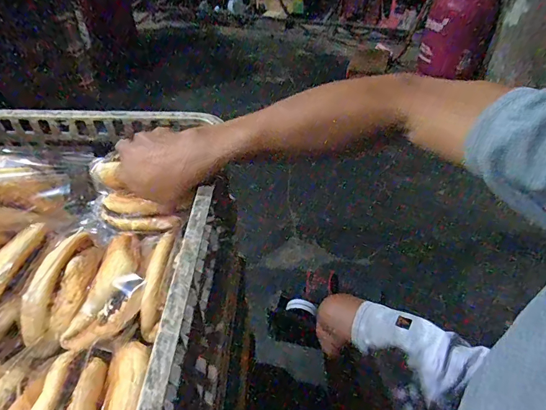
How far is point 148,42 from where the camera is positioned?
418 mm

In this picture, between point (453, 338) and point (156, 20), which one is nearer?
point (156, 20)

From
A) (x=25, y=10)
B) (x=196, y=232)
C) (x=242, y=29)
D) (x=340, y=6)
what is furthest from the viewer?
(x=25, y=10)

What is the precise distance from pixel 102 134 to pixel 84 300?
22.9 cm

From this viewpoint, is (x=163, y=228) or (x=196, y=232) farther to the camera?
(x=163, y=228)

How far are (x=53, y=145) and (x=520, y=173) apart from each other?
1.758ft

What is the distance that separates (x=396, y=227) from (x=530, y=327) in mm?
131

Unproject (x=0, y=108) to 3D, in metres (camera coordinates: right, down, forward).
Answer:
(-0.345, -0.122, 0.479)

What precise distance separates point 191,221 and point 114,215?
192 millimetres

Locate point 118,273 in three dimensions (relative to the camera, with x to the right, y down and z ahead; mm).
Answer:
(-153, 68, 374)

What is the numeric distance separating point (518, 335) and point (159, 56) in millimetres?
451

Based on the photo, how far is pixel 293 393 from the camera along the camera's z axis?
1.783ft

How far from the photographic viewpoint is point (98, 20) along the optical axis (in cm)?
40.9

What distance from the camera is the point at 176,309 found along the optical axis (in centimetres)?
27.5

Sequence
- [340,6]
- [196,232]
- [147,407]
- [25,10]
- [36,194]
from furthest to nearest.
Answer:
1. [36,194]
2. [25,10]
3. [196,232]
4. [340,6]
5. [147,407]

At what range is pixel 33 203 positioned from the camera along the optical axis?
0.46 meters

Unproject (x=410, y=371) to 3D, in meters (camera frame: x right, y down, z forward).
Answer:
(0.220, 0.266, 0.594)

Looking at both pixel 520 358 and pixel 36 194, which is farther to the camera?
pixel 36 194

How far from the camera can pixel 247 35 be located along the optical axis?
368 mm

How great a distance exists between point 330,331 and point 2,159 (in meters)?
0.57

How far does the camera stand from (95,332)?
0.35m

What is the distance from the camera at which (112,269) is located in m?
0.38

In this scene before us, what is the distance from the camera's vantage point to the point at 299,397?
54.2 cm
